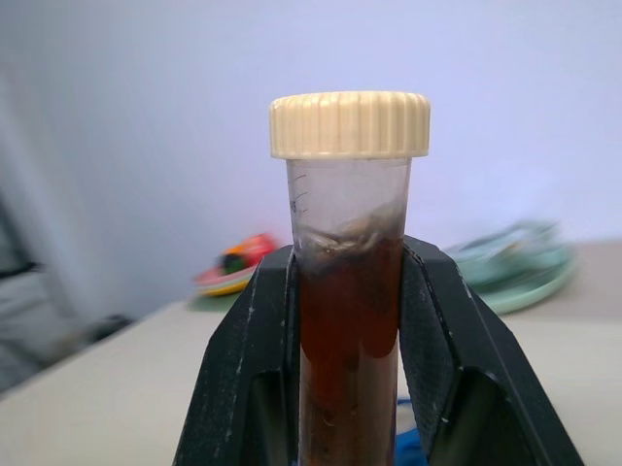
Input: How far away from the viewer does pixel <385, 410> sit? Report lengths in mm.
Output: 92 millimetres.
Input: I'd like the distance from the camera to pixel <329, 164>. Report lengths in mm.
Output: 72 millimetres.
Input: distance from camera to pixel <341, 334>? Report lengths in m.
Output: 0.082 metres.
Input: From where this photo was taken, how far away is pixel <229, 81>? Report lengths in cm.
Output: 78.7 centimetres.
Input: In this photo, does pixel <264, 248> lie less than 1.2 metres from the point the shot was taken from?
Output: Yep.
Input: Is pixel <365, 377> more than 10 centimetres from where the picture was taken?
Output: Nope.
